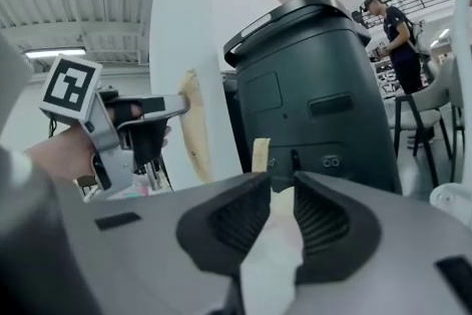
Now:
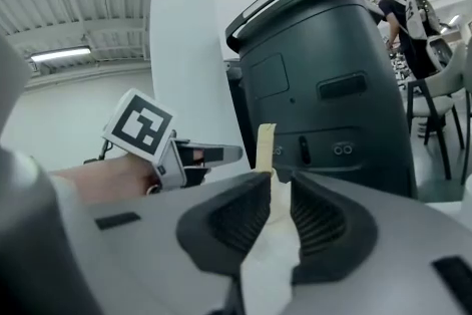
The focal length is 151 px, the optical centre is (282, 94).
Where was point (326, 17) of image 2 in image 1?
[318, 40]
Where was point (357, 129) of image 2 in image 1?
[344, 144]
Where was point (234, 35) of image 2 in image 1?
[232, 51]
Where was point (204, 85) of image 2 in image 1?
[202, 99]
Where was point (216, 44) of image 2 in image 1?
[214, 58]
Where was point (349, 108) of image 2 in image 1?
[336, 125]
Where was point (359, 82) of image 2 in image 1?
[346, 102]
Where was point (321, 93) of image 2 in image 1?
[311, 111]
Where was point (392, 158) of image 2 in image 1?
[376, 170]
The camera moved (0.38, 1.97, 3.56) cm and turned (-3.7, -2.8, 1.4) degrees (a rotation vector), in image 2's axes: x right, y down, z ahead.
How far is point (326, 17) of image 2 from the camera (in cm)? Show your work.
Same point in image 1: (318, 40)
Lens distortion: too large to triangulate
Depth ≈ 37.3 cm
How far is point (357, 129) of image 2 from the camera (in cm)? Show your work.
Same point in image 1: (344, 144)
Lens distortion: too large to triangulate
Depth ≈ 35.4 cm
